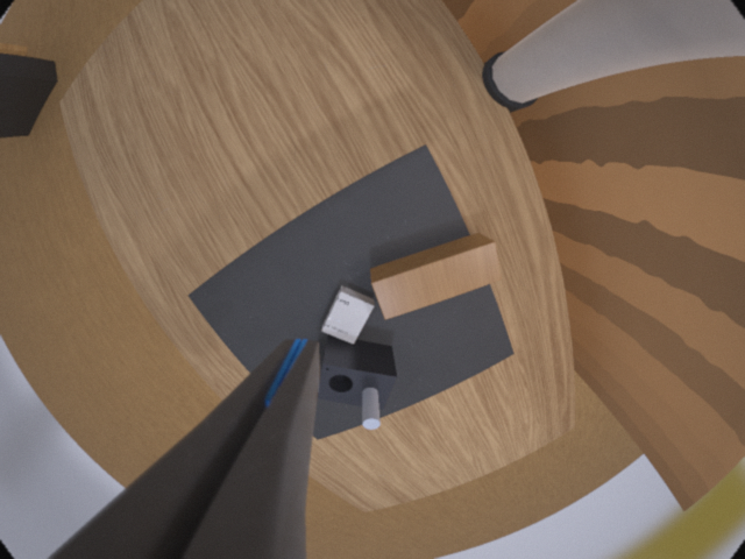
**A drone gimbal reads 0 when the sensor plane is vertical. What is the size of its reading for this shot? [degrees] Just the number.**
69

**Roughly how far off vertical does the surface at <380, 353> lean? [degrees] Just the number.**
0

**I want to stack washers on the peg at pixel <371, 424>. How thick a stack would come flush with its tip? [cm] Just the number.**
6

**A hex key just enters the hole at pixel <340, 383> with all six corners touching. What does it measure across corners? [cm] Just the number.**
3

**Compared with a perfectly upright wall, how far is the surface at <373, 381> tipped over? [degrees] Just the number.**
89

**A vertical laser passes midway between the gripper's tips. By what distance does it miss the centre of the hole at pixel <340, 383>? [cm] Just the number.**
20

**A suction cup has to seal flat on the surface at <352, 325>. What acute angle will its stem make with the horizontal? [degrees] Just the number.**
90

